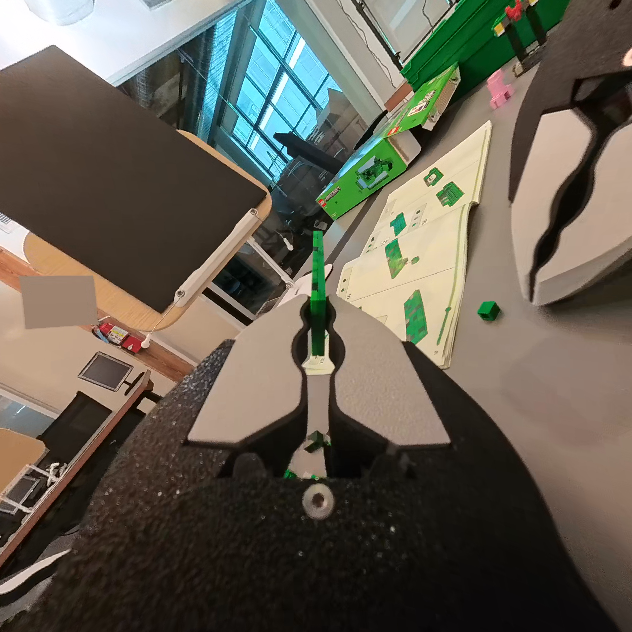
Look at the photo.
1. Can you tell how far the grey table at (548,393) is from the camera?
5 inches
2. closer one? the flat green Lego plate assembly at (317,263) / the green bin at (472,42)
the flat green Lego plate assembly
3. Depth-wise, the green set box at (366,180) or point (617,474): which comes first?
point (617,474)
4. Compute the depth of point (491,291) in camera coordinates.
8 inches
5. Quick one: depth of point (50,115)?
17 inches
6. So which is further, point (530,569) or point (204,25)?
point (204,25)
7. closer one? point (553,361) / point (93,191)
point (553,361)
